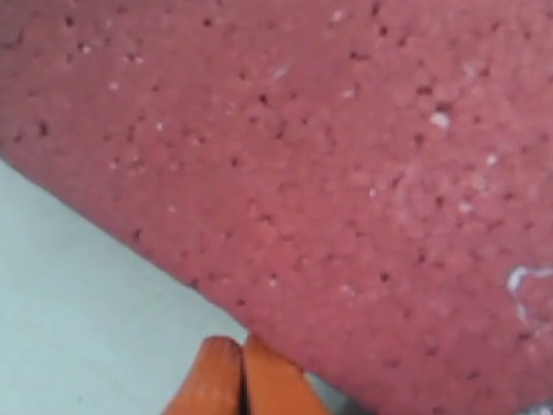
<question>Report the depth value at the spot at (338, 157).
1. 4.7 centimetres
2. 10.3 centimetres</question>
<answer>2. 10.3 centimetres</answer>
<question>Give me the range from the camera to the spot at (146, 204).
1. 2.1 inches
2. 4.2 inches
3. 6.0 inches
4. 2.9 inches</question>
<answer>2. 4.2 inches</answer>
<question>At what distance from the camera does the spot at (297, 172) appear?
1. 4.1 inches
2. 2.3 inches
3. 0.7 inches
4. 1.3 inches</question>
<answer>1. 4.1 inches</answer>
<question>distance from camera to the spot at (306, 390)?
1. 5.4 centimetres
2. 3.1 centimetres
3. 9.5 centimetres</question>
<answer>3. 9.5 centimetres</answer>
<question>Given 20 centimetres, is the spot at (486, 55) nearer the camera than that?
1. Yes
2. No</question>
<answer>1. Yes</answer>
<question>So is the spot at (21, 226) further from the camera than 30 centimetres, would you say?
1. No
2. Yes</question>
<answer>1. No</answer>
